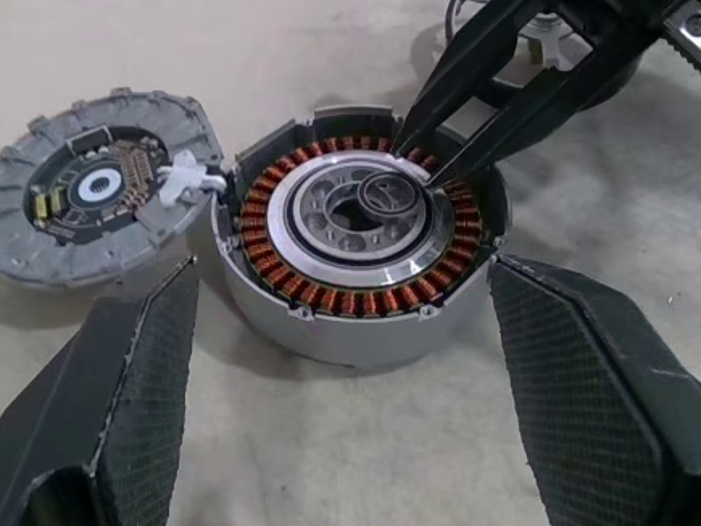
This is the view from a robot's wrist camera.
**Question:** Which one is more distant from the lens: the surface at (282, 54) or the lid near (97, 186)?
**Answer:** The surface at (282, 54).

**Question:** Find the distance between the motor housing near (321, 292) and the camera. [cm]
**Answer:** 18.7 cm.

